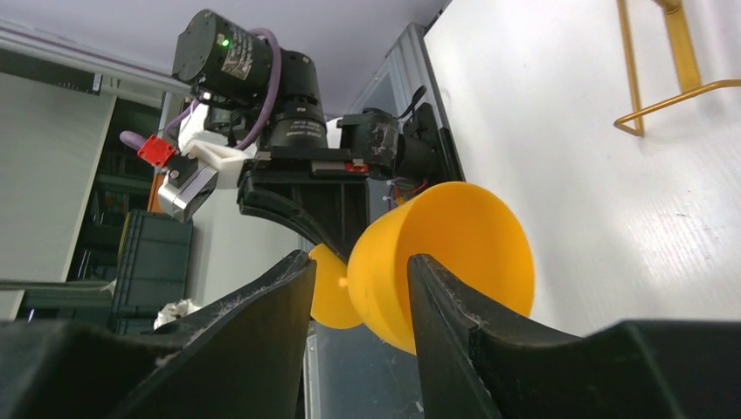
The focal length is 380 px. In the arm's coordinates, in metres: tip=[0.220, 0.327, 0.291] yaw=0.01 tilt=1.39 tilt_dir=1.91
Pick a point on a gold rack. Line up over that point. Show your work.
Gold rack: pixel (693, 87)
Spot straight below the gripper: (523, 273)
Error right in the picture ≈ 0.052 m
Error up in the picture ≈ 0.135 m
Picture right, in the arm's axes = (cos(yaw), sin(yaw)) = (cos(0.01), sin(0.01)) = (1.000, 0.010)
Picture up, in the arm's axes = (-sin(yaw), cos(yaw)) = (-0.010, 1.000)
Move = error right × picture right + error up × picture up = 0.052 × (1.000, 0.010) + 0.135 × (-0.010, 1.000) = (0.051, 0.136) m
Goal = tip + move = (0.220, 0.327) + (0.051, 0.136) = (0.271, 0.463) m
Distance to move = √(0.051² + 0.136²) = 0.145 m
Lined up already (within 0.02 m)? 0.145 ≥ 0.02, so no
